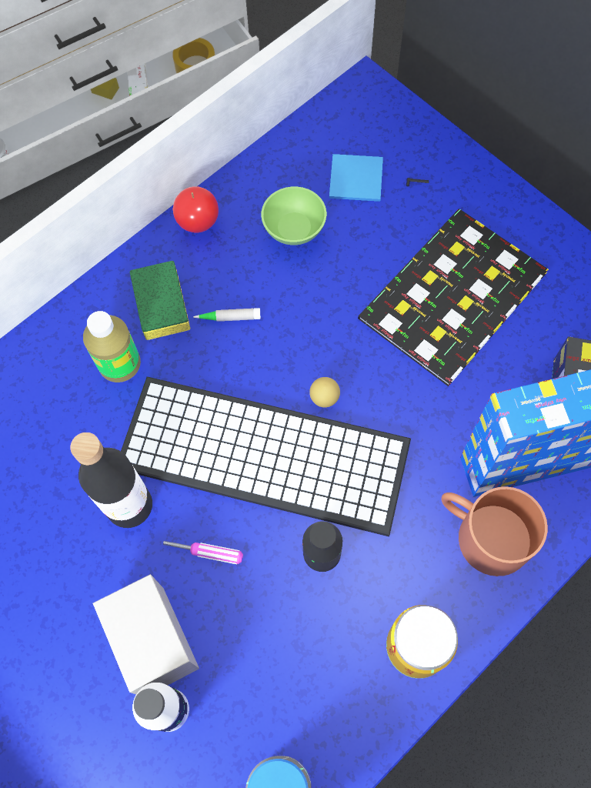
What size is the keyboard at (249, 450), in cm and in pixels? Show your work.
True span ≈ 35.6 cm
Opposite edges: (131, 421), (399, 487)
Span in the image = √((399 - 131)² + (487 - 421)²) = 276 px
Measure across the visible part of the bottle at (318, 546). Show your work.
True span ≈ 4.5 cm
Opposite edges: (302, 546), (342, 546)
Span in the image = 342 - 302 = 40 px
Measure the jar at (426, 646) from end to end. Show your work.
True span ≈ 7.1 cm
Opposite edges: (397, 617), (445, 665)
Span in the image = √((445 - 397)² + (665 - 617)²) = 68 px
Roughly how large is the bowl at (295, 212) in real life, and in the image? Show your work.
True span ≈ 8.7 cm
Opposite edges: (272, 236), (315, 193)
Span in the image = √((315 - 272)² + (236 - 193)²) = 61 px
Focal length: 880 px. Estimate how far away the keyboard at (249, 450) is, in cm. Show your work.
Distance from the camera = focal length × true span / span in the image = 880 × 35.6 / 276 = 113.5 cm
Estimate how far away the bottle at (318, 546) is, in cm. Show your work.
Distance from the camera = focal length × true span / span in the image = 880 × 4.5 / 40 = 99.0 cm
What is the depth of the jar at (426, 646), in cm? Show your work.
Distance from the camera = focal length × true span / span in the image = 880 × 7.1 / 68 = 91.9 cm
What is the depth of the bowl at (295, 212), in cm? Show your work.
Distance from the camera = focal length × true span / span in the image = 880 × 8.7 / 61 = 125.5 cm
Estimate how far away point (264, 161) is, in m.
1.308
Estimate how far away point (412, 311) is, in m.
1.198
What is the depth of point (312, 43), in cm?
125.0
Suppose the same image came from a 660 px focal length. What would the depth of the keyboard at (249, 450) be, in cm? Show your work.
Distance from the camera = focal length × true span / span in the image = 660 × 35.6 / 276 = 85.1 cm
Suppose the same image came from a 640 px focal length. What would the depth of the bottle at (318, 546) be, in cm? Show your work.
Distance from the camera = focal length × true span / span in the image = 640 × 4.5 / 40 = 72.0 cm
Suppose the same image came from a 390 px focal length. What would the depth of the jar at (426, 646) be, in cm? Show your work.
Distance from the camera = focal length × true span / span in the image = 390 × 7.1 / 68 = 40.7 cm
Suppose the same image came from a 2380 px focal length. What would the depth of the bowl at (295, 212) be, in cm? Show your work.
Distance from the camera = focal length × true span / span in the image = 2380 × 8.7 / 61 = 339.4 cm
